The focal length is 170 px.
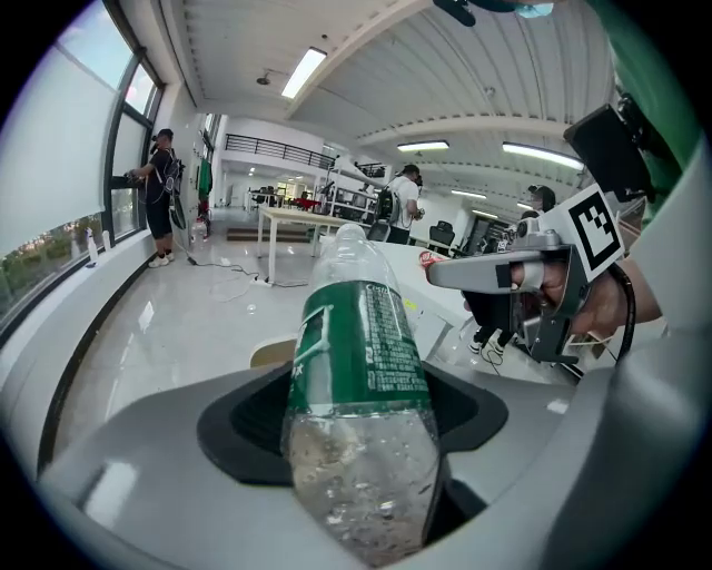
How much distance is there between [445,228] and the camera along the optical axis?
2747 millimetres

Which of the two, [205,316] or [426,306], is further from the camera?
[205,316]

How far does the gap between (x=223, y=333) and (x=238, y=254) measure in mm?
1738

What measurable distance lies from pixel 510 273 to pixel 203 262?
271.0cm

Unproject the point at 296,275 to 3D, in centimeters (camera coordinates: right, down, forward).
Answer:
(-73.2, -9.1, 202.6)

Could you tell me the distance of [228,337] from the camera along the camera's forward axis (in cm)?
94.3

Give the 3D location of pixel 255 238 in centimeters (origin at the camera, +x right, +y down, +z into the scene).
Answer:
(-200.9, -88.7, 303.9)

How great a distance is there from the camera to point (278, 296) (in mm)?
1524

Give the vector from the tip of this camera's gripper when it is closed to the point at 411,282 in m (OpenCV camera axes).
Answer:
(0.122, -0.055, 0.270)

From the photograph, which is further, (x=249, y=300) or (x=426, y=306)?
(x=249, y=300)

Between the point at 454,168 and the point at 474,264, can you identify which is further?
the point at 454,168

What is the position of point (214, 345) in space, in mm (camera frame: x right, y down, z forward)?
(-898, 401, 850)

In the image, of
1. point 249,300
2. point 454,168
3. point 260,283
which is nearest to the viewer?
point 249,300

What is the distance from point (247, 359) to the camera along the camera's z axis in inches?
33.68

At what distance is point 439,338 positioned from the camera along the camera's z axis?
0.996ft

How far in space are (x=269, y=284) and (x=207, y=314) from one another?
69.0 centimetres

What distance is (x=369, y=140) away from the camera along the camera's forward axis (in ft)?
10.922

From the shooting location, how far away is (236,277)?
1.644 m

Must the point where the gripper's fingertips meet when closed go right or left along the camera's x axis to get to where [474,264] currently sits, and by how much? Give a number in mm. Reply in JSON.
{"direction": "right", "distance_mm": 94}

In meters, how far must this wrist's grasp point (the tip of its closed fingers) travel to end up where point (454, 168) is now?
5.346

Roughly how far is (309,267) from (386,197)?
54.56 inches

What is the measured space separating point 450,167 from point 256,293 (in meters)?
5.234

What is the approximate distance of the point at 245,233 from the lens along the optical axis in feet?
9.810

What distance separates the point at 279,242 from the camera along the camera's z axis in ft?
10.830

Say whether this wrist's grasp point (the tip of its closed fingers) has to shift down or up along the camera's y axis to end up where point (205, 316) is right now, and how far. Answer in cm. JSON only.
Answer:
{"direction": "down", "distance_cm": 20.9}

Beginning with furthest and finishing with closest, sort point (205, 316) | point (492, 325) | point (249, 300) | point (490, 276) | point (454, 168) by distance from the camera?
point (454, 168) > point (249, 300) > point (205, 316) > point (492, 325) > point (490, 276)

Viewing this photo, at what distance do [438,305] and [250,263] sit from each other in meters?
2.381
